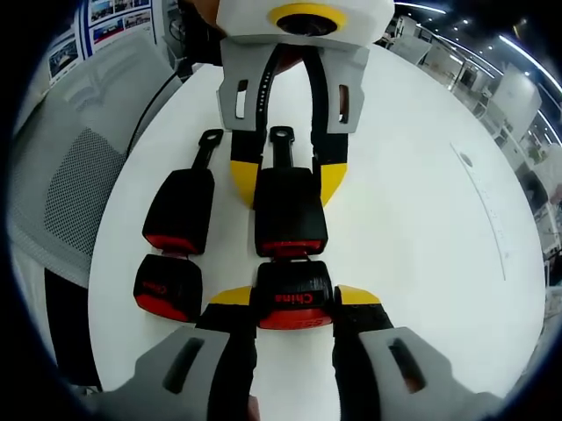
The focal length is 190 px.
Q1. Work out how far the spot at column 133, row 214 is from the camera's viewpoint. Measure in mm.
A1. around 147 millimeters

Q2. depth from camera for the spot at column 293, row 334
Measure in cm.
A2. around 11.2 centimeters

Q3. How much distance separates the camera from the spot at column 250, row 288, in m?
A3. around 0.100 meters

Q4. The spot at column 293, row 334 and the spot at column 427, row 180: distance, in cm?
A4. around 24.9 centimeters

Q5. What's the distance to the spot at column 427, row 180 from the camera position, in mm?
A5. around 203 millimeters

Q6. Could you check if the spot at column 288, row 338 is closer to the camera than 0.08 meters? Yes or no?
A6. no

